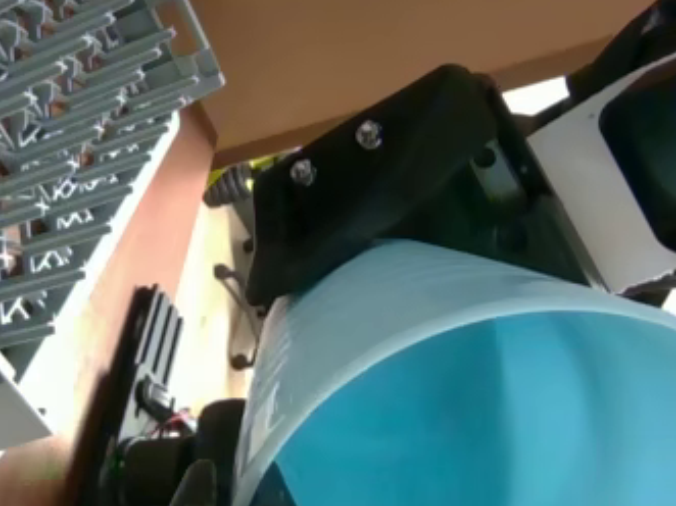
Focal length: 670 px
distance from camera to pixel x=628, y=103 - 0.171m
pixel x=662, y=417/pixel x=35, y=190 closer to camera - Pixel x=662, y=417
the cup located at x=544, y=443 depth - 0.145m
